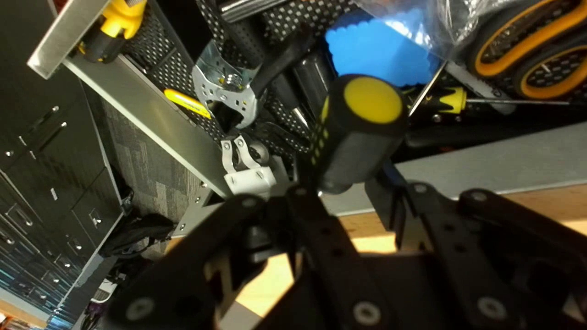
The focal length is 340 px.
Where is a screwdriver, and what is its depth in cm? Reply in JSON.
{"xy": [362, 133], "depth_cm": 11.8}
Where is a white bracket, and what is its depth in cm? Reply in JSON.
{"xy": [250, 181], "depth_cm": 39.3}
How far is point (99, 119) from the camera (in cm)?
186.5
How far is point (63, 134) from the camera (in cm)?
162.4
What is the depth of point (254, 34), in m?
0.275
